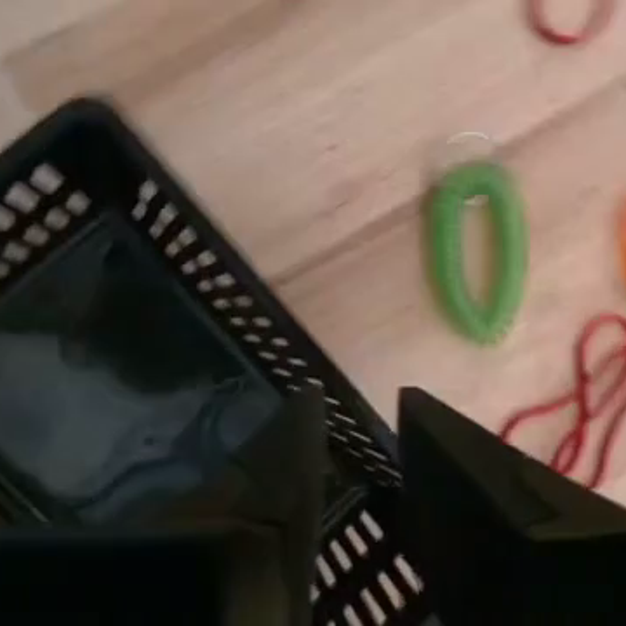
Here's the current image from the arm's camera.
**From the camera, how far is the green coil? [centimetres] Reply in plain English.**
The green coil sits about 19.3 cm away.

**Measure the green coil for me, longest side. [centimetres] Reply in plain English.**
About 6.2 cm.

